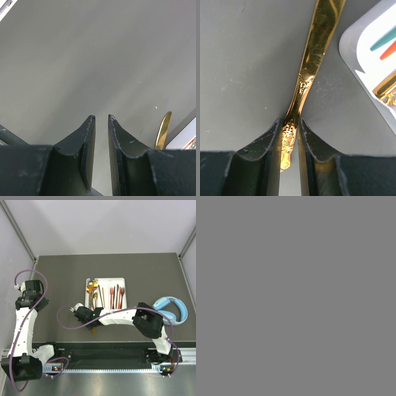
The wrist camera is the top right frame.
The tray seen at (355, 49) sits 102 mm from the camera.
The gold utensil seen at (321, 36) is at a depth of 123 mm.
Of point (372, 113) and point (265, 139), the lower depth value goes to point (265, 139).
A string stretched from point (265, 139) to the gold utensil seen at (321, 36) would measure 85 mm.
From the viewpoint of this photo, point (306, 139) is 93 mm away.
